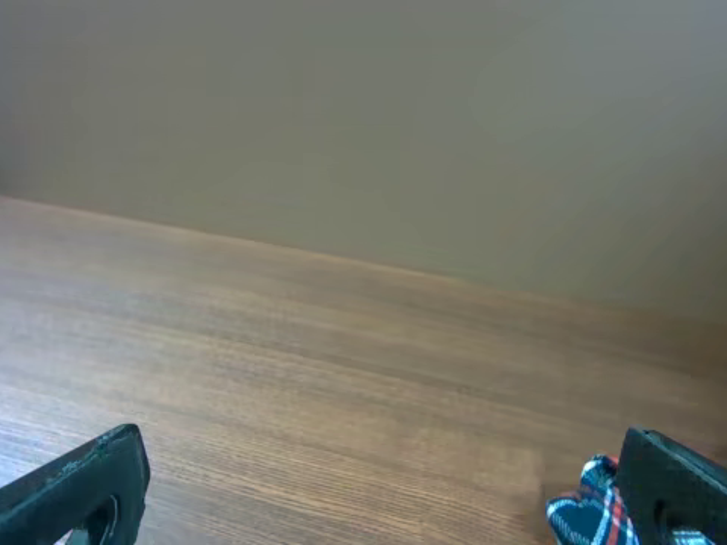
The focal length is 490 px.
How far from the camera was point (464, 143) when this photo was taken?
1.815 feet

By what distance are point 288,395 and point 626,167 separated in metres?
0.426

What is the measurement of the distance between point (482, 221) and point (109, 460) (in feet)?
1.785

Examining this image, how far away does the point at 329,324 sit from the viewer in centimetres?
50.0

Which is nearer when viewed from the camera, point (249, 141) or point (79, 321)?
point (79, 321)

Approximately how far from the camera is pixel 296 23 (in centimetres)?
54.4

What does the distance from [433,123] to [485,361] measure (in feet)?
0.891

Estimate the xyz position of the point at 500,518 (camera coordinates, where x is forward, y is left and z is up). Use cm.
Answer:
(30.4, -8.7, -15.6)

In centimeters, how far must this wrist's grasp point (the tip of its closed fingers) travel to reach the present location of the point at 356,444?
27.6

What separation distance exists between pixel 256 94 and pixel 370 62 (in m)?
0.144

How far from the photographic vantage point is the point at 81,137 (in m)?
0.677

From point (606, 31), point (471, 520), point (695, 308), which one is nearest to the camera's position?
point (471, 520)

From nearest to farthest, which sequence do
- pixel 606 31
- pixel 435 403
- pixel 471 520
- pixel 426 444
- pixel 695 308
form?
pixel 471 520
pixel 426 444
pixel 435 403
pixel 606 31
pixel 695 308

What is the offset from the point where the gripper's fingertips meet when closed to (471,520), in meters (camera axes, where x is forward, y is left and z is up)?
(0.208, -0.062, -0.120)

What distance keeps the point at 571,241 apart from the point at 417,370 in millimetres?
269

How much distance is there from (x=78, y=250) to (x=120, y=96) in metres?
0.202

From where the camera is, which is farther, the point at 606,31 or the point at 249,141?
the point at 249,141

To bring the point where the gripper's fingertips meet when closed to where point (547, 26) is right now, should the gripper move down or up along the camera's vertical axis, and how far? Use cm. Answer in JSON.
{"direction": "up", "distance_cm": 28.3}

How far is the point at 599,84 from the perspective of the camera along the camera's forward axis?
49.1cm

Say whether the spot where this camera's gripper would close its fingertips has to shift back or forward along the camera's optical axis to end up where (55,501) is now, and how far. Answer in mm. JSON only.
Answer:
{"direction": "back", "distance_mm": 23}

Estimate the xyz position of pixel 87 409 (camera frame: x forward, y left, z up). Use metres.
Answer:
(0.368, 0.200, -0.100)

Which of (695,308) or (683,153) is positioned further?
(695,308)

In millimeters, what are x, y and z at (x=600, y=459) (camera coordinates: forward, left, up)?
(307, -154, -121)

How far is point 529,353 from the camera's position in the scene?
480mm

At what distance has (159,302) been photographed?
20.28 inches

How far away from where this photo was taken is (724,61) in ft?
1.486

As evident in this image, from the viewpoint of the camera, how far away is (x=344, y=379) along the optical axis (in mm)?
422
